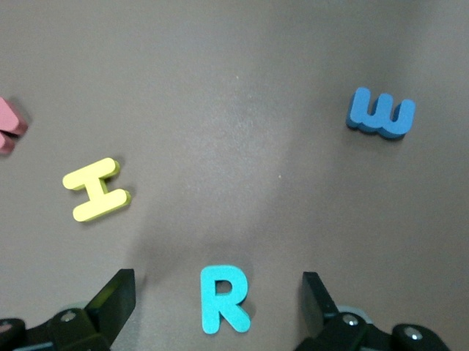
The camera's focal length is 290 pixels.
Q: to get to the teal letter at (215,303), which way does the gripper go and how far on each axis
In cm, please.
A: It needs 0.1cm to the left, 0.3cm down and 1.5cm back.
